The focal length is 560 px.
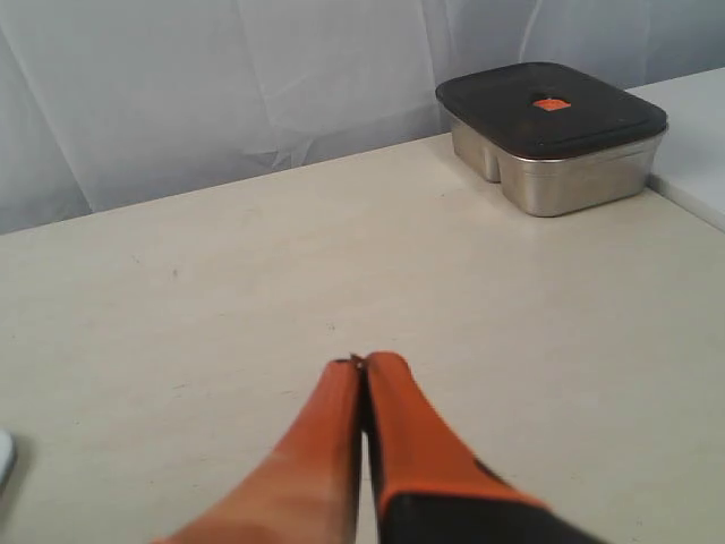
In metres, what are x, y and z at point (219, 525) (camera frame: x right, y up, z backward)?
(-0.016, -0.031, -0.063)

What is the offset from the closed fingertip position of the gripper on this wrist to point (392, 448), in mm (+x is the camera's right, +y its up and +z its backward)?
(3, 5, 39)

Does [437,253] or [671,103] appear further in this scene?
[671,103]

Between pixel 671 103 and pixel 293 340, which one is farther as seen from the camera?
pixel 671 103

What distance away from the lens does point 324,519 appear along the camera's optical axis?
0.209ft

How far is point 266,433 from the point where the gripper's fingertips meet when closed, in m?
0.24

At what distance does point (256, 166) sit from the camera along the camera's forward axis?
0.69 m

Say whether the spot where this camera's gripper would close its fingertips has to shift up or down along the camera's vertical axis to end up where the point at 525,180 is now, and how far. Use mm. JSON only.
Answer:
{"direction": "up", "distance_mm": 91}

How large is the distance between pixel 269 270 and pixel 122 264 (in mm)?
150

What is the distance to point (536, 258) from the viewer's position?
0.45 metres

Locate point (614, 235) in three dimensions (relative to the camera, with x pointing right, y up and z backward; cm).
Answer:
(20.7, 1.0, -45.8)

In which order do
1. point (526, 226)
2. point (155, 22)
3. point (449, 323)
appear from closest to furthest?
point (449, 323), point (526, 226), point (155, 22)

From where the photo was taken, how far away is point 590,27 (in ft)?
2.17

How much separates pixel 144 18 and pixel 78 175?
0.666ft

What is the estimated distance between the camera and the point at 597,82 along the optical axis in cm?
54.8

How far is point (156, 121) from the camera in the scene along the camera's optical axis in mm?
647

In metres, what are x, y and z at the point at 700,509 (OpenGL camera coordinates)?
(0.160, -0.123, -0.265)

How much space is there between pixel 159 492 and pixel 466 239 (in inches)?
11.89

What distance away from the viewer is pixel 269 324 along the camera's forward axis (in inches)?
16.75

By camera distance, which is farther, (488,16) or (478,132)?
(488,16)

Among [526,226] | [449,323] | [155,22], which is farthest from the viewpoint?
[155,22]

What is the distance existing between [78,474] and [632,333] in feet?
1.16

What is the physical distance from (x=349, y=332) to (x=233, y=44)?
1.238 feet

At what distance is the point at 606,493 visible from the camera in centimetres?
27.8

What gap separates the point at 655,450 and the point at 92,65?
0.62 m

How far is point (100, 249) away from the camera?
56.0cm

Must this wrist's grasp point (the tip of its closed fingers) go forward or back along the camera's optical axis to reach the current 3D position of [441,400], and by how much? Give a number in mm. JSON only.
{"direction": "forward", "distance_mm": 221}
